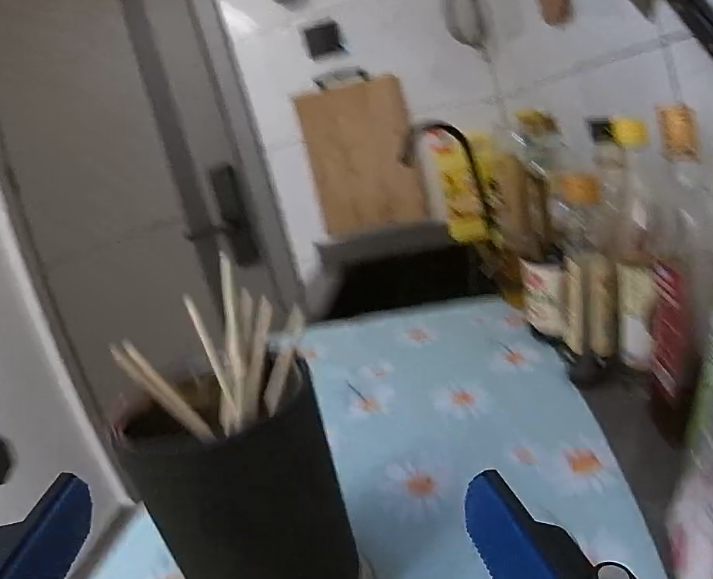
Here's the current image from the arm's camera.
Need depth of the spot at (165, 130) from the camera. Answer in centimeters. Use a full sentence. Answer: The spot at (165, 130) appears at a camera distance of 118.7 centimeters.
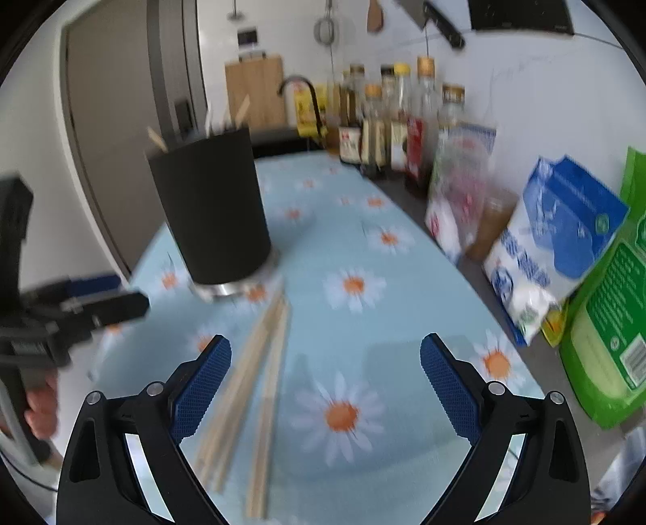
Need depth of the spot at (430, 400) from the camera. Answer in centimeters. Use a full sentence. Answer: The spot at (430, 400) appears at a camera distance of 15.2 centimeters.
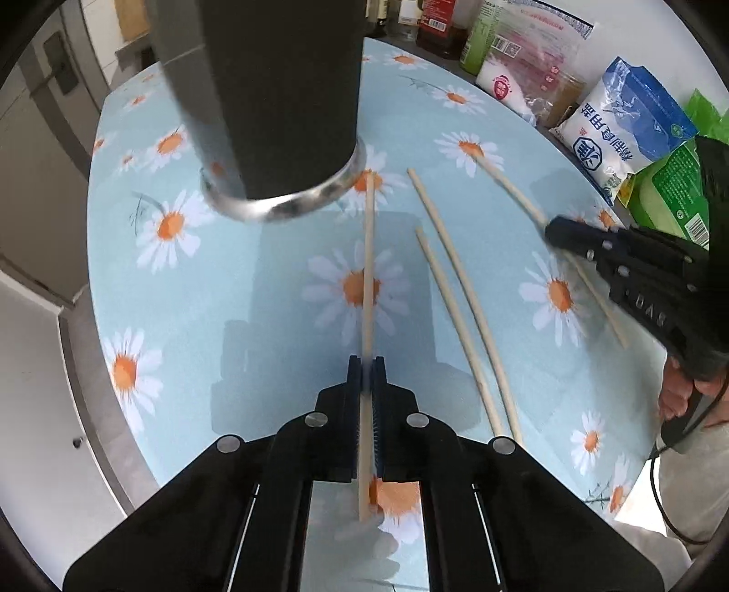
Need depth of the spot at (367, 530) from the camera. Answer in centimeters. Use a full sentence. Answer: The spot at (367, 530) appears at a camera distance of 10.1 centimeters.
